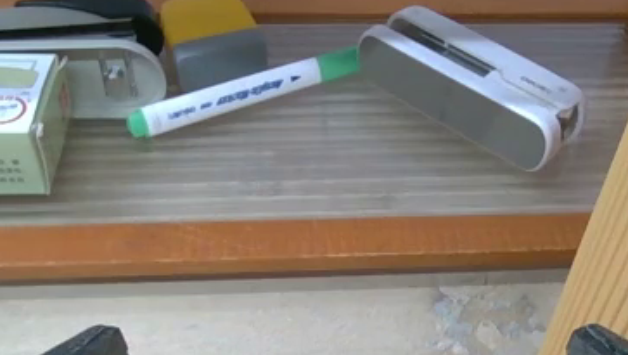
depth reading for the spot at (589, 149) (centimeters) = 34.3
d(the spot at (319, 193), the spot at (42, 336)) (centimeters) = 12.9
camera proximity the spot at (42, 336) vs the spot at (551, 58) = spot at (42, 336)
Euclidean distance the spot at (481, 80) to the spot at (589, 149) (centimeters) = 6.3
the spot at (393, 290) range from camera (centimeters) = 30.3
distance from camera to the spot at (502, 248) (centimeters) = 29.2
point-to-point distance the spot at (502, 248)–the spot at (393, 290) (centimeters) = 4.7
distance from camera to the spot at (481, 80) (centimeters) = 32.7
